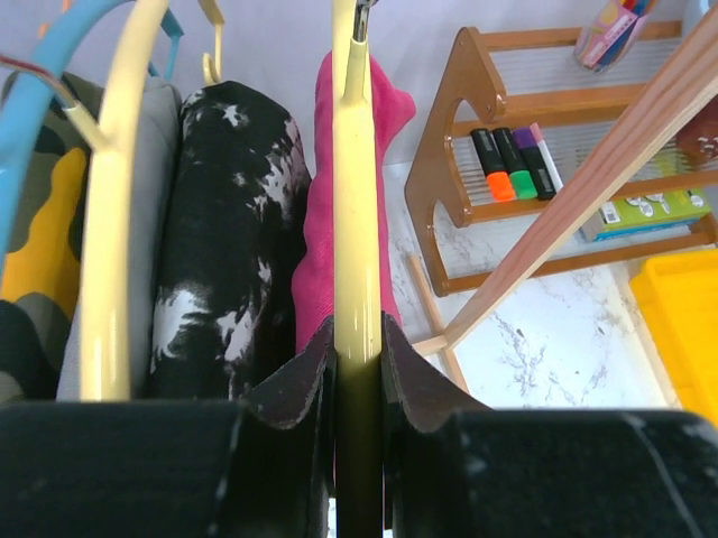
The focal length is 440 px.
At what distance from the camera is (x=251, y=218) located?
0.249 meters

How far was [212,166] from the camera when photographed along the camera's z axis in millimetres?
241

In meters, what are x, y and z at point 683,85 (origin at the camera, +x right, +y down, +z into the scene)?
(0.144, -0.084, 0.197)

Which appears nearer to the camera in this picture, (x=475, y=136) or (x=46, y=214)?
(x=46, y=214)

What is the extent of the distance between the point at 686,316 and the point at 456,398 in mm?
775

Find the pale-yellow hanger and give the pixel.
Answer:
[350,191]

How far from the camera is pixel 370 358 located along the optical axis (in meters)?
0.108

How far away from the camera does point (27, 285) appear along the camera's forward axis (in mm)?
188

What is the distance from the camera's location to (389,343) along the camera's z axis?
0.111m

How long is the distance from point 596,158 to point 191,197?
9.05 inches

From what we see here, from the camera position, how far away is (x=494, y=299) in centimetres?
42.8

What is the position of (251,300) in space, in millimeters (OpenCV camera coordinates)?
(-59, 16, 227)

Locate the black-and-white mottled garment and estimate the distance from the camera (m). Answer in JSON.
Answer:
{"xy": [224, 223], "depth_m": 0.231}

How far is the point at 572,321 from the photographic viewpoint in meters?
0.660

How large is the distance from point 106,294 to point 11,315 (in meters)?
0.098

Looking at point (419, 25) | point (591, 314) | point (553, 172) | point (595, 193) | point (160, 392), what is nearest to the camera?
point (160, 392)

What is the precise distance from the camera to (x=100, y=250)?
0.401 feet

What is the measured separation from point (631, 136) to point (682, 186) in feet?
1.507

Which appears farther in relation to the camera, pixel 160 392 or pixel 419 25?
pixel 419 25
